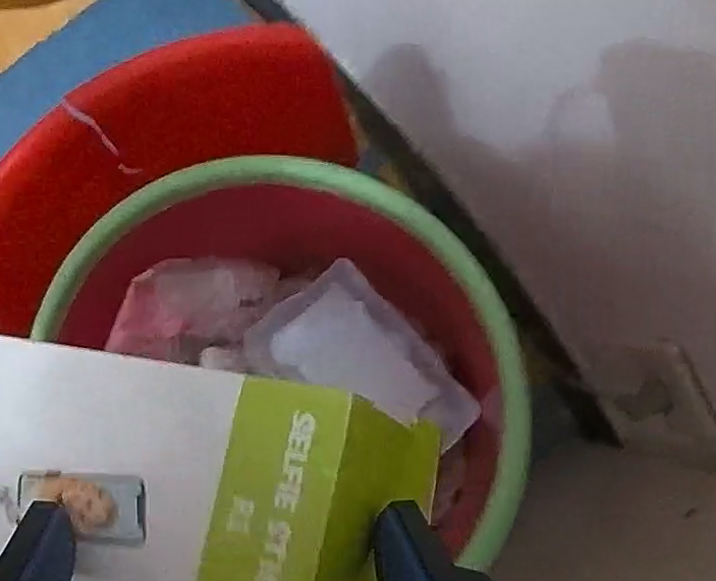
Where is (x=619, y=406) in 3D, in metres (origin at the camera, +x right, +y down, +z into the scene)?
(0.246, 0.099, 0.542)

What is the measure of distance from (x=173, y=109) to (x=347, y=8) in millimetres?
280

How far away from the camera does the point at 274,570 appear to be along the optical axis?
0.326ft

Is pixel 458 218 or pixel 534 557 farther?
pixel 458 218

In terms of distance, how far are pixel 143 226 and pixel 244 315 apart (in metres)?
0.09

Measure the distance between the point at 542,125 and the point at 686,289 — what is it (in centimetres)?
13.6

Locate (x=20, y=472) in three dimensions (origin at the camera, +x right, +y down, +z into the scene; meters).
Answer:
(-0.075, 0.041, 0.122)

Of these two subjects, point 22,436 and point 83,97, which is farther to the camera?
point 83,97

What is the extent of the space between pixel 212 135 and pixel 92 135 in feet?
0.22

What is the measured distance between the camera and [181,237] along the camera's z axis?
315mm

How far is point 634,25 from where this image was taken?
246 mm

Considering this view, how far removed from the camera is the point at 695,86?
237mm

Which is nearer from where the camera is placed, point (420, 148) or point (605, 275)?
point (605, 275)

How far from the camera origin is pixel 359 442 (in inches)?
4.32

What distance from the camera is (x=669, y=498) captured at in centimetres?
39.5

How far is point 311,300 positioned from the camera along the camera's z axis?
0.32 metres

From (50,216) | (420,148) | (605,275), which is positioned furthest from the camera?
(420,148)

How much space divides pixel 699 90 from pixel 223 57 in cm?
22.8

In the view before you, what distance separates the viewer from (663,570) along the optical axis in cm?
31.5

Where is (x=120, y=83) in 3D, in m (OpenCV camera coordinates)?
(-0.116, -0.109, 0.294)

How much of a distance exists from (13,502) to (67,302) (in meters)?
0.18

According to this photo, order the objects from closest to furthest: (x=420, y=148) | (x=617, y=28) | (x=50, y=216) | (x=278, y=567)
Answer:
(x=278, y=567)
(x=617, y=28)
(x=50, y=216)
(x=420, y=148)

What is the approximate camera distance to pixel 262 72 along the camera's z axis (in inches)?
12.43
